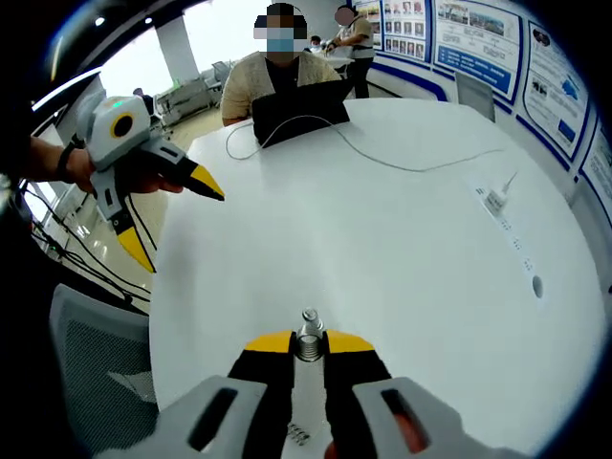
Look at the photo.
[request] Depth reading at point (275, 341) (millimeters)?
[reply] From the viewpoint of this photo, point (275, 341) is 88 mm away.
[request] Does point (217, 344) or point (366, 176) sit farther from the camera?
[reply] Between point (217, 344) and point (366, 176), the greater distance from the camera belongs to point (366, 176).
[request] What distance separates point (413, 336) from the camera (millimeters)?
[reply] In camera coordinates, point (413, 336) has a depth of 174 mm.
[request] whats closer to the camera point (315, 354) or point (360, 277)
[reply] Of point (315, 354) and point (360, 277), the lower depth value goes to point (315, 354).
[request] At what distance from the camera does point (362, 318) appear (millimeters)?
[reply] The scene depth at point (362, 318) is 193 mm.
